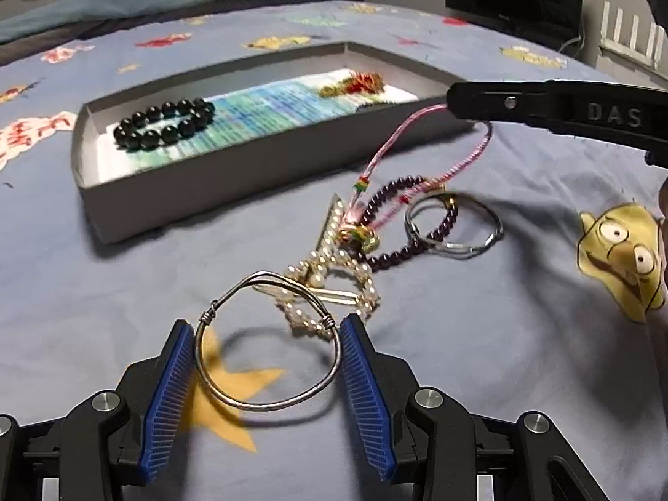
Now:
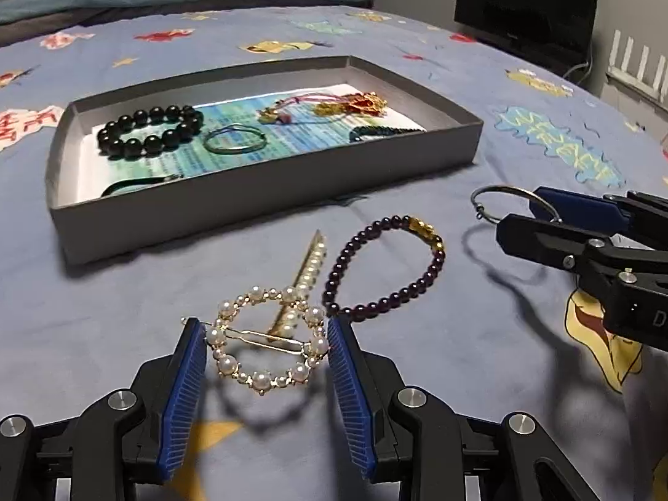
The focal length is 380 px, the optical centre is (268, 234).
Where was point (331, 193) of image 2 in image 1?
[343, 162]
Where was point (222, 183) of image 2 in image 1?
[240, 156]
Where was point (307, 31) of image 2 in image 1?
[303, 26]
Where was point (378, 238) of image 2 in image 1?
[395, 197]
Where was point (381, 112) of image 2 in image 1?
[383, 90]
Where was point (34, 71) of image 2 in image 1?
[39, 83]
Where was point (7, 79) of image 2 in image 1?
[13, 94]
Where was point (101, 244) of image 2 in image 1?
[130, 221]
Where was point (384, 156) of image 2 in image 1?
[389, 124]
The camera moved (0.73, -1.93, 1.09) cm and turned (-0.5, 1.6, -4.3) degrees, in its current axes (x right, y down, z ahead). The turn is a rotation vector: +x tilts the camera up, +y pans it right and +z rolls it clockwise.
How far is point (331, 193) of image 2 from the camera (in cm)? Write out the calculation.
Match in image 1: (343, 162)
Lens distortion: small
Corrected for the turn = (343, 162) rotated by (0.5, -1.6, 4.3) degrees = (337, 164)
Parallax in y = 164 − 193 = -29 px
Pixels from centre = 164 − 234 = -70 px
Depth = (focal length × move down − pixels from centre × move ahead) ÷ parallax = (380 × (-1.93) − (-70) × 1.09) ÷ (-29) = (-733.4 − (-76.3)) ÷ (-29) = -657.1 ÷ (-29) = 22.7 cm
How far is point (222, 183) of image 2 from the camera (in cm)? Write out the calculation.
Match in image 1: (240, 156)
Lens distortion: small
Corrected for the turn = (240, 156) rotated by (0.5, -1.6, 4.3) degrees = (235, 150)
Parallax in y = 150 − 183 = -33 px
Pixels from centre = 150 − 234 = -84 px
Depth = (focal length × move down − pixels from centre × move ahead) ÷ parallax = (380 × (-1.93) − (-84) × 1.09) ÷ (-33) = (-733.4 − (-91.56)) ÷ (-33) = -641.84 ÷ (-33) = 19.4 cm
